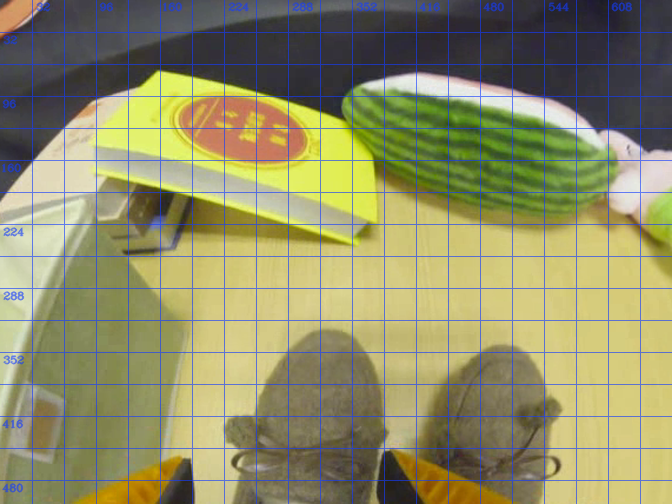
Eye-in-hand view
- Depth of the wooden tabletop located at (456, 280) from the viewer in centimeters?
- ~33.7 cm
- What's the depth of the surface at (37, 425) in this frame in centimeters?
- ~11.7 cm
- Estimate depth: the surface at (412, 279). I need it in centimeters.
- ~33.8 cm
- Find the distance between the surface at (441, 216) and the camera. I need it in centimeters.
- ~39.8 cm
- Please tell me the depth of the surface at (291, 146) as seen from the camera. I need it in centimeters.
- ~36.2 cm
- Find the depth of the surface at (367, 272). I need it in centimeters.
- ~34.5 cm
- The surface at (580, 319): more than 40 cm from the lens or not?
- nope
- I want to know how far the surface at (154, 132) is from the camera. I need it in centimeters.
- ~29.8 cm
